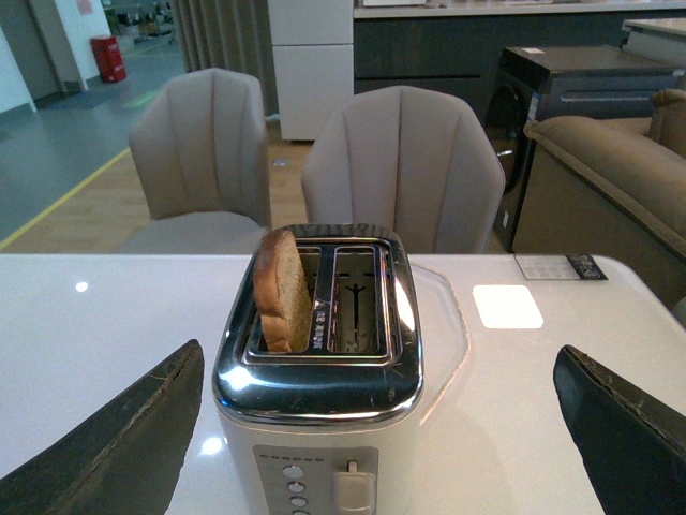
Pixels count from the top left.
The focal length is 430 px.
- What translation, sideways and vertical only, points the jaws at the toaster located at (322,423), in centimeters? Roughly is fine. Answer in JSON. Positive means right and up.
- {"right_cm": -2, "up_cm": -15}
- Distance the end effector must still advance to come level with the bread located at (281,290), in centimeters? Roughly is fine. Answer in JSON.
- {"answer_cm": 20}
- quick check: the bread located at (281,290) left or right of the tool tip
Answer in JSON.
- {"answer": "left"}
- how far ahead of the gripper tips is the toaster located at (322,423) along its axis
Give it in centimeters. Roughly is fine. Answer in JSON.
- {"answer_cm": 11}
